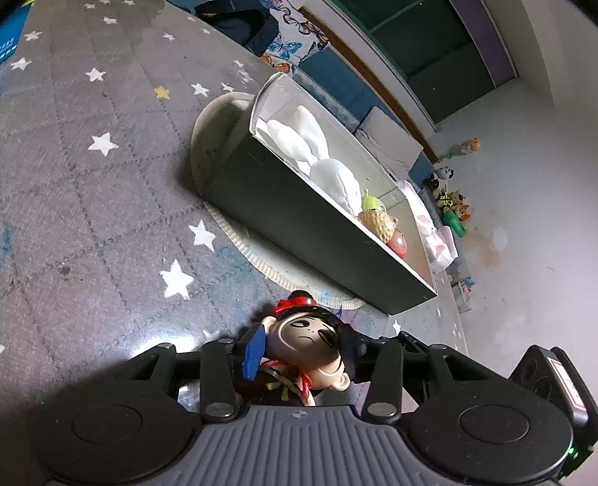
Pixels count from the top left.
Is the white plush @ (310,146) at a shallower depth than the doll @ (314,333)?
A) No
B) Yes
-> A) No
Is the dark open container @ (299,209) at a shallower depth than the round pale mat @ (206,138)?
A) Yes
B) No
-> A) Yes
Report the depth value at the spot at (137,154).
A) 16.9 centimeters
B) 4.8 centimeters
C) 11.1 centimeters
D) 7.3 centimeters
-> A) 16.9 centimeters
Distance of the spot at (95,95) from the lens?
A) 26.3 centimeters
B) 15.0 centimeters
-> B) 15.0 centimeters
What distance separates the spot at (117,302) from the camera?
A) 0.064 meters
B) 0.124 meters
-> B) 0.124 meters
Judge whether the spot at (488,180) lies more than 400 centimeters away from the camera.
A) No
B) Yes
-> A) No
